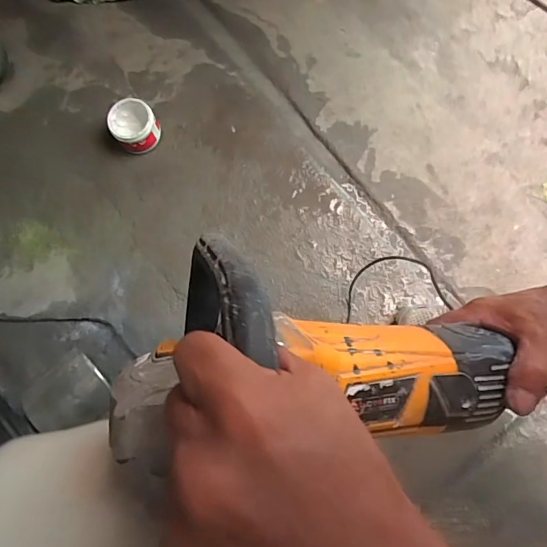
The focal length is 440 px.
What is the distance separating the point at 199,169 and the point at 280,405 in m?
1.048

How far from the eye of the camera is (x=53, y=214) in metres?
1.084

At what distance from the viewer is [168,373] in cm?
26.7

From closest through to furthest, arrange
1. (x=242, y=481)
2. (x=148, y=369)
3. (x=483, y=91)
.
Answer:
(x=242, y=481)
(x=148, y=369)
(x=483, y=91)

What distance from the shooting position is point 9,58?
3.940ft

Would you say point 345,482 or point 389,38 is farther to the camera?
point 389,38

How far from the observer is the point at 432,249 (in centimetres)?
106.9

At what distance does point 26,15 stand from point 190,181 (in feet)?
2.202

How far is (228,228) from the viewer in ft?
3.609

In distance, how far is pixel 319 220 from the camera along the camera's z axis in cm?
109.1

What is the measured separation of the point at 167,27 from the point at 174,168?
43.0 centimetres

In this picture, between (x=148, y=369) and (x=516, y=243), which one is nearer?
(x=148, y=369)

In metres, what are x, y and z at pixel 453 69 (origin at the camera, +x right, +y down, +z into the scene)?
(0.508, -0.575, 1.226)

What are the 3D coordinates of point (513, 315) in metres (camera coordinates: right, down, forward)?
(0.187, 0.032, 0.338)

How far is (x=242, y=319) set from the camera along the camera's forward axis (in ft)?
0.601

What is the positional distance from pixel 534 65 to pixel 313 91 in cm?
63.6

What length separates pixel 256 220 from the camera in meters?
1.099

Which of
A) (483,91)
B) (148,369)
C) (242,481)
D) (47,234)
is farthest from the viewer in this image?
(483,91)

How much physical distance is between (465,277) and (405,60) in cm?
63.0

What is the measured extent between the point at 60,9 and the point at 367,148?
37.37 inches

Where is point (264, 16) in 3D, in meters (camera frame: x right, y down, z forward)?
(-0.026, -0.722, 1.221)

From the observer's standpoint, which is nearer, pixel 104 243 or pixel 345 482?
pixel 345 482

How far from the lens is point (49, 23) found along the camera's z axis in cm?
122.1
